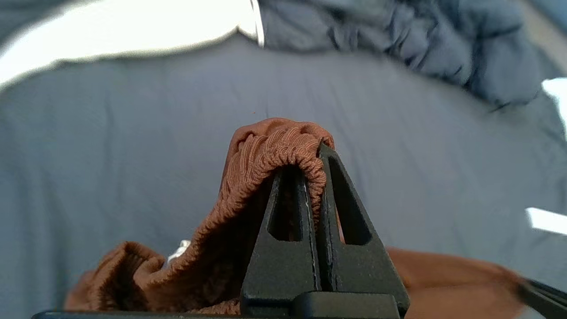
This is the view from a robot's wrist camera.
**I want to know how far pixel (376,177) is from pixel (261,54). Report lengths in m.**
0.38 meters.

**How far away does pixel (532,168) sit from the point where this was shot in m?**
0.78 meters.

**How far off is pixel (261,54) from whoever took this picture in m?**
0.66 meters.

**Is pixel (419,143) nearer the camera than pixel (25,36) is?**
No.

**I want to know how far pixel (376,177) is from the camera. Report lengths in m.**
0.59 meters.

**distance pixel (419,143) and pixel (532,168)
Report lengths in m.**
0.38 meters.

**Depth of pixel (508,220) from the viewer in m?**
0.64 meters.

